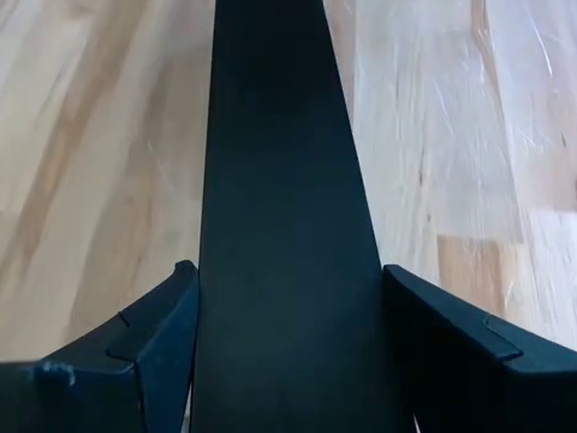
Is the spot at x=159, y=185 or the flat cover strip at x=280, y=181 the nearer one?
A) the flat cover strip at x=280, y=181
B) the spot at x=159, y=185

A)

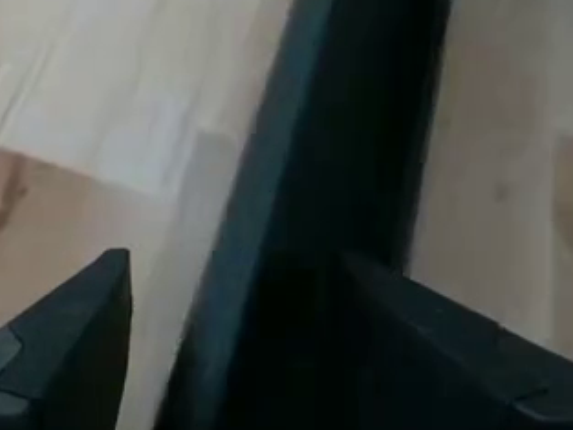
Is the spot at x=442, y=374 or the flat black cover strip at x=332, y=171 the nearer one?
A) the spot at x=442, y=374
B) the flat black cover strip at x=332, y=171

A)

